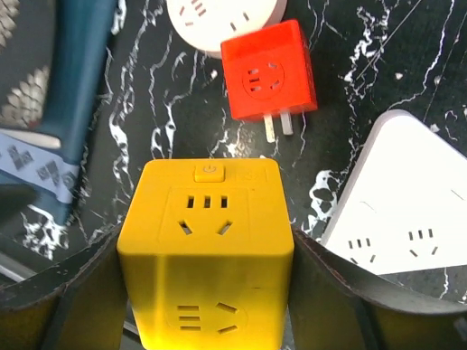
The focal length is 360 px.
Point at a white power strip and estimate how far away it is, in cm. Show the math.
Pixel: (424, 211)
Opposite edges: (398, 273), (454, 149)
Size in pixels = √((454 − 398)² + (273 − 149)²) = 136 px
True size ≈ 9.7 cm
Distance = focal length × true size ÷ size in pixels = 360 × 9.7 ÷ 136 = 25.7 cm
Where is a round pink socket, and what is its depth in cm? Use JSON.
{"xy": [226, 3], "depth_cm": 28.8}
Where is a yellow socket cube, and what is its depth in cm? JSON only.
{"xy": [206, 250], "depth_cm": 11.3}
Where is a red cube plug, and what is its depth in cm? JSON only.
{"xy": [270, 69], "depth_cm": 25.2}
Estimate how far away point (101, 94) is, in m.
0.38
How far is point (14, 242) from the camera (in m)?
0.45
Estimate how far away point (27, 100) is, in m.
0.40
